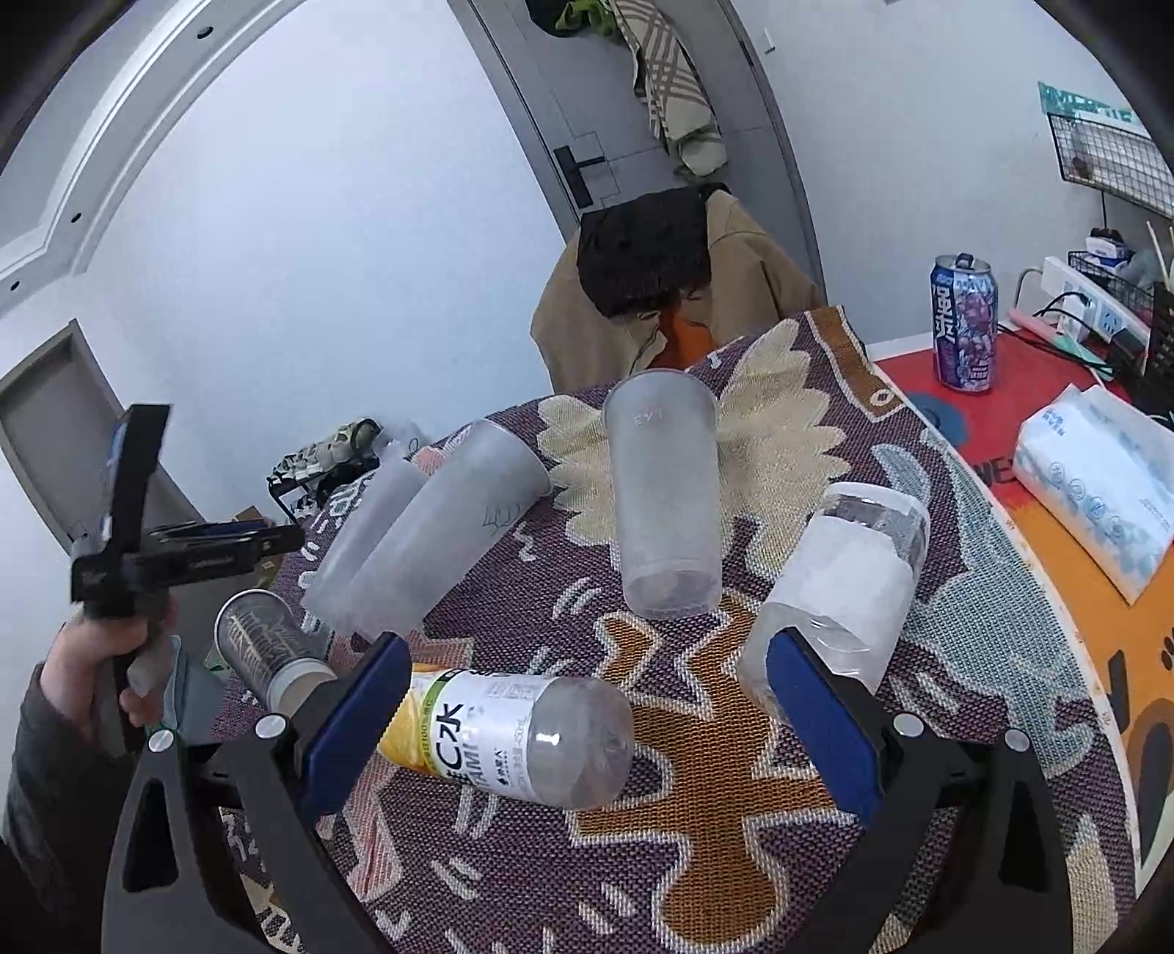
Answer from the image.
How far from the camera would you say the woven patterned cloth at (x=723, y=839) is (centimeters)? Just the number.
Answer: 14.8
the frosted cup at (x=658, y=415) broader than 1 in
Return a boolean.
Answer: true
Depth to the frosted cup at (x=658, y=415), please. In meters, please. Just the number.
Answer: 0.286
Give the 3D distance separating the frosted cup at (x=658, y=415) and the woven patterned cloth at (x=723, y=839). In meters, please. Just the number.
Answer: 0.245
